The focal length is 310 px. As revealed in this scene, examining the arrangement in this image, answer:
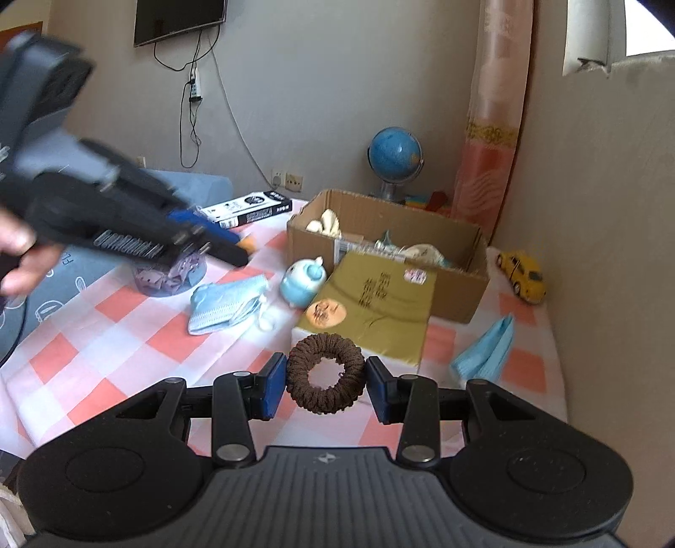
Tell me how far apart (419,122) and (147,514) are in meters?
1.336

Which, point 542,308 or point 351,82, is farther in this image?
point 351,82

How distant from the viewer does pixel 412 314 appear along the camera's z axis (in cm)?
24.5

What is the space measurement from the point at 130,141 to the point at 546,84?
7.340ft

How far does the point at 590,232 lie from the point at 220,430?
421mm

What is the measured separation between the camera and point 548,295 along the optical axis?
1.235ft

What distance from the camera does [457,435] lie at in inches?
8.49

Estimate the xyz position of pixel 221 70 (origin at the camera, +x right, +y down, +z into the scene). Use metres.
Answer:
(-0.533, -1.085, 1.220)

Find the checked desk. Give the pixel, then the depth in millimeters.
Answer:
(127,337), 275 millimeters

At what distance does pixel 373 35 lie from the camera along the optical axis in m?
0.947

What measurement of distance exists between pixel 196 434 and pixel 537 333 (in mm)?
381

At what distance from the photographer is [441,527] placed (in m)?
0.035

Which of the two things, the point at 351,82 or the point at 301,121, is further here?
the point at 301,121

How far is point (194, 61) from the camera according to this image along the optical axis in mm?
1219

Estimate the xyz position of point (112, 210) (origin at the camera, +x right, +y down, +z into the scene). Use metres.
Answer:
(-0.100, -0.036, 0.117)

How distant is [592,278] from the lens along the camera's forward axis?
26.2cm

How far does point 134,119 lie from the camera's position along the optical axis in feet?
5.032

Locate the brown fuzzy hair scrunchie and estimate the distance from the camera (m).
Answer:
(325, 371), 0.237 m

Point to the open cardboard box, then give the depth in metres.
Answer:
(456, 295), 0.313 metres
